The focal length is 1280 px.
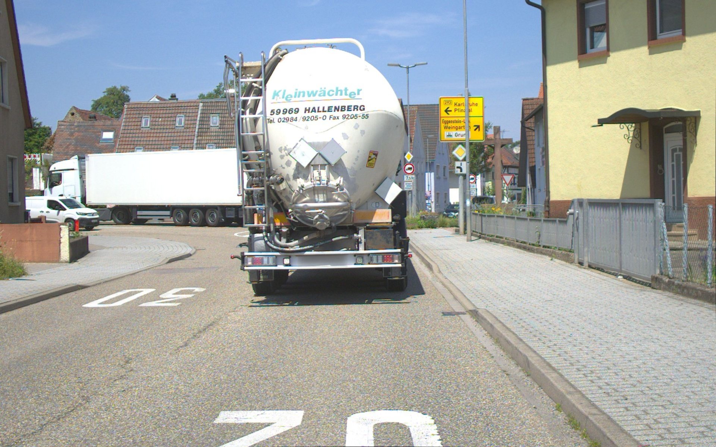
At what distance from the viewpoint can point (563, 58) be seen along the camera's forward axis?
33982mm

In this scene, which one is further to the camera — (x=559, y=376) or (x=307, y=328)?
(x=307, y=328)

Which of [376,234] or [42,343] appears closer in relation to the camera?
[42,343]

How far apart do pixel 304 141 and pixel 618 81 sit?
15.8 m

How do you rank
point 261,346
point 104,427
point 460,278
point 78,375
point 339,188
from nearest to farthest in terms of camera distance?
point 104,427
point 78,375
point 261,346
point 339,188
point 460,278

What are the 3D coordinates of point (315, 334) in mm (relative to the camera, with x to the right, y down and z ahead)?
(-459, 1313, 14618)

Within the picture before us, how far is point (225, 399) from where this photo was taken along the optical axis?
9.86 metres

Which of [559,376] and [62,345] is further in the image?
[62,345]

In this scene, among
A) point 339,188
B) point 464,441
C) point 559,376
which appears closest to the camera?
point 464,441

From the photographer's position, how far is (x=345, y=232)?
20.7m

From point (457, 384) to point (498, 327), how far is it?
3826 mm

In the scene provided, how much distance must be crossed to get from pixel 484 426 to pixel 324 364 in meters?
3.60

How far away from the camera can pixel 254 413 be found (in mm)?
9148

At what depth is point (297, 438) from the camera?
319 inches

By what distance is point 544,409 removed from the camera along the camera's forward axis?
9213mm

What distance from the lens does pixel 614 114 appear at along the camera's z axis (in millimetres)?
31972

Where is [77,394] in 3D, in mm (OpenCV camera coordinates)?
(-2196, 1379, 10095)

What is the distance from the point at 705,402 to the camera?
8.49 meters

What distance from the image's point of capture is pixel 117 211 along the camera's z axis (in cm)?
7221

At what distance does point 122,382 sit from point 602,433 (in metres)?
4.69

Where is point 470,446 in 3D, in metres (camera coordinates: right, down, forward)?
(0.70, 1.38, 7.82)

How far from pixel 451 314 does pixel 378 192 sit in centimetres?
246

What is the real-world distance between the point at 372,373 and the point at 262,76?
861 centimetres
